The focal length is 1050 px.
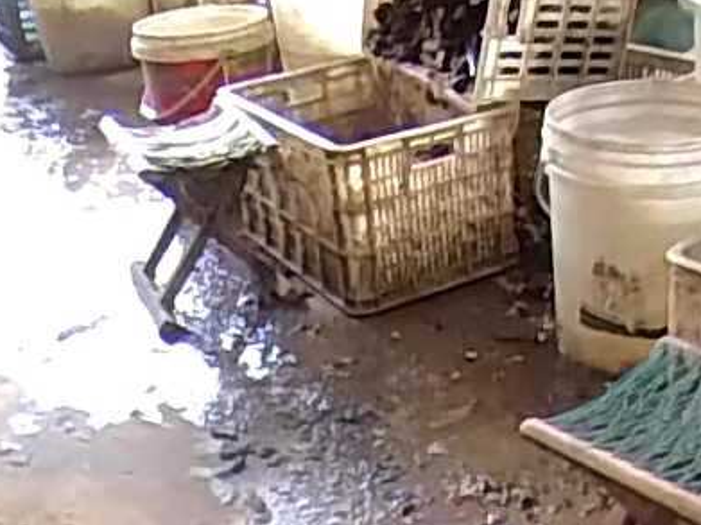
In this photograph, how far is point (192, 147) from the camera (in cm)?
190.8

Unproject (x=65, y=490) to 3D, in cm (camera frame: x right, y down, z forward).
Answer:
(-39.8, 31.8, 148.2)

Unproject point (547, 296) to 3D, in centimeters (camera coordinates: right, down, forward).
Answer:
(35.4, 6.1, 187.3)

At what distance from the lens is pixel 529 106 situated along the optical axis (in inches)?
73.94

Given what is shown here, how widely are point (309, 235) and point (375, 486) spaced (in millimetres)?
705

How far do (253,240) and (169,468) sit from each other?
2.557ft

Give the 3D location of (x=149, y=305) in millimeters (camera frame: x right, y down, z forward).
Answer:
(-380, 81, 2002)

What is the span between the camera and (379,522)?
1.338m

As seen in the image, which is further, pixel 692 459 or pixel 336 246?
pixel 336 246

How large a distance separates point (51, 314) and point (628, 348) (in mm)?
1101

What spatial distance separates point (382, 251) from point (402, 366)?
25.7cm

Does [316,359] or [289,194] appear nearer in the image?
[316,359]

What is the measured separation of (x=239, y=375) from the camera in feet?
5.759

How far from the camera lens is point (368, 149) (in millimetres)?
1742

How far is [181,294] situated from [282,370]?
0.385m

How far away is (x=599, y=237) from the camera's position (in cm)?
144.7

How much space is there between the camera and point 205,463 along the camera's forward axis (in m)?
1.523

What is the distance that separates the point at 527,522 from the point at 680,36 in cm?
175.2

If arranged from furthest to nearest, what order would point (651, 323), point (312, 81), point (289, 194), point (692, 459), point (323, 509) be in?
point (312, 81), point (289, 194), point (651, 323), point (323, 509), point (692, 459)

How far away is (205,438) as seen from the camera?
1.582 m

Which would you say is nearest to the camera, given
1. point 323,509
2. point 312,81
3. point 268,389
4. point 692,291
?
point 692,291

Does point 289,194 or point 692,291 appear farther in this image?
point 289,194

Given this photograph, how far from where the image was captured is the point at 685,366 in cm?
105.5
